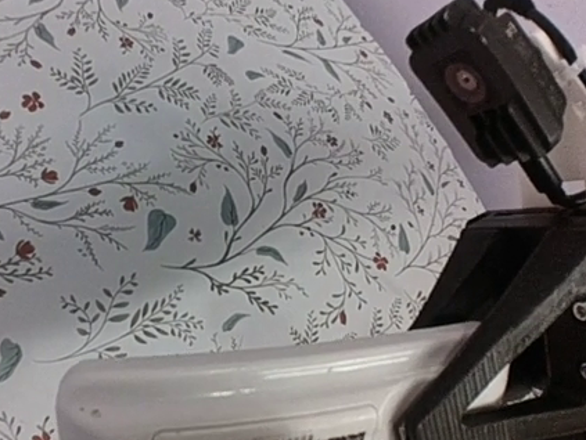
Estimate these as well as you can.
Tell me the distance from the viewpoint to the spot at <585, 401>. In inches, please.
4.9 inches.
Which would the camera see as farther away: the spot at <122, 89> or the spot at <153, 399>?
The spot at <122, 89>.
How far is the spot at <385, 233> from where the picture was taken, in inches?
17.5 inches.
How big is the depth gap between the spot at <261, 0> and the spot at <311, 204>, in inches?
4.3 inches.
